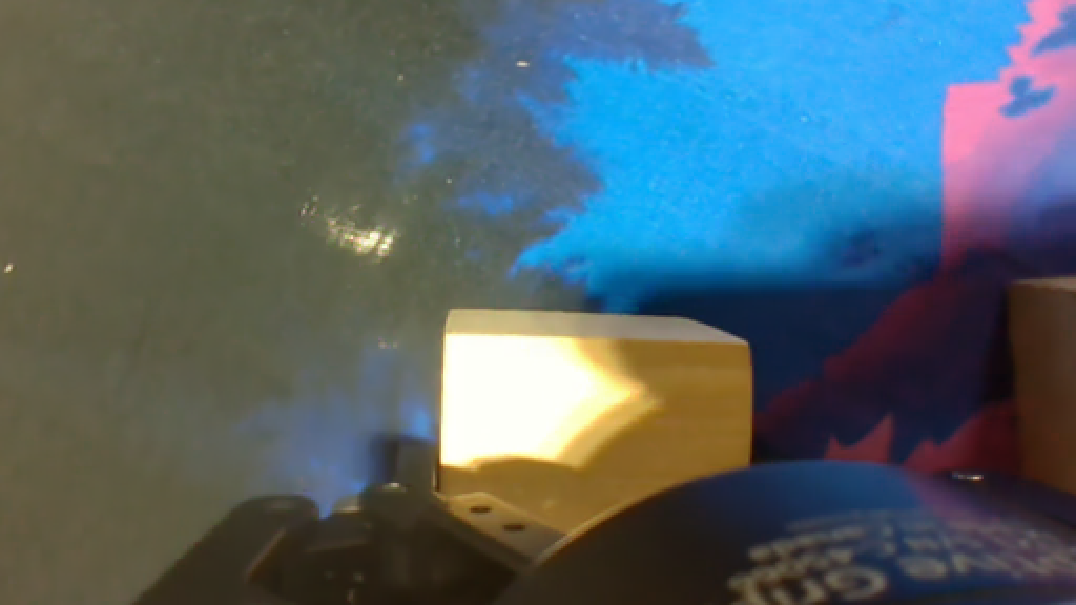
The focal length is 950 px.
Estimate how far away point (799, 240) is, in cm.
24.2
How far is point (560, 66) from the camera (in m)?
0.246
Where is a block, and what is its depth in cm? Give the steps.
Position in the image: (597, 402)
Endpoints: (443, 416), (751, 429)
Size in the image = √((751 − 443)² + (429 − 416)²) = 308 px
Physical size ≈ 5.8 cm
Depth = focal length × physical size / size in the image = 950 × 5.8 / 308 = 17.9 cm
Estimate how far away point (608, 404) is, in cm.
18.1
